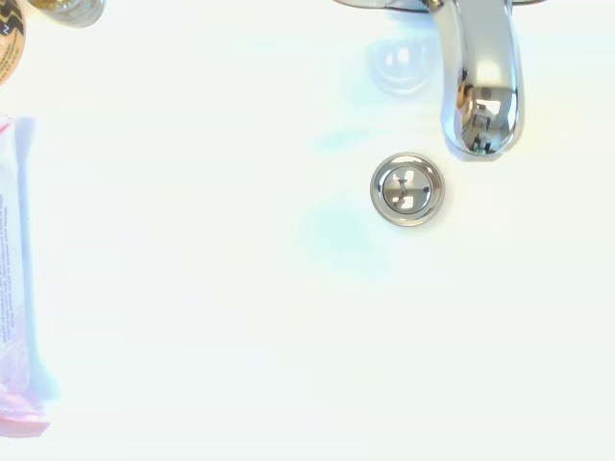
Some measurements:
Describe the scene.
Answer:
The view is heavily overexposed, with a mostly blank white surface. A shiny chrome spout comes in from the top right, near a round metal drain fitting. A white and pink item with small print is partly visible on the left, and round objects are cut off in the top left corner.
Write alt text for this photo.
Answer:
A very bright overhead view of a white surface with a chrome spout, a round metal fitting and a few items at the left edge.
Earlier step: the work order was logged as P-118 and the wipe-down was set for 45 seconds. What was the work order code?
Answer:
The work order code was P-118.
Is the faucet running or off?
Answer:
Off, no water visible
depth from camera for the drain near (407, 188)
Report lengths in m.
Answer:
Around 0.484 m
